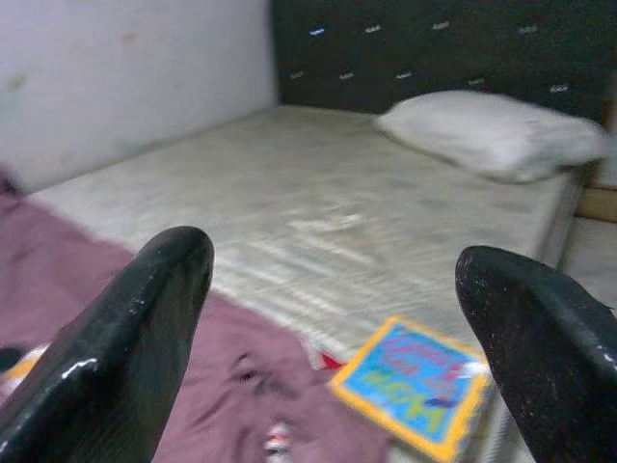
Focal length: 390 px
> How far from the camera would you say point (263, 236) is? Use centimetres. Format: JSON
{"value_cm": 85.0}
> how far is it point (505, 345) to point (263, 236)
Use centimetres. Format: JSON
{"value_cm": 78.3}
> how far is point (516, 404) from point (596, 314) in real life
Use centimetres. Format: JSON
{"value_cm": 2.7}
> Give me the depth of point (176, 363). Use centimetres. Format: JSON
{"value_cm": 8.1}
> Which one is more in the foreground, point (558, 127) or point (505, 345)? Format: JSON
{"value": "point (505, 345)"}
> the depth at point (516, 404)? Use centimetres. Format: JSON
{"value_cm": 7.9}
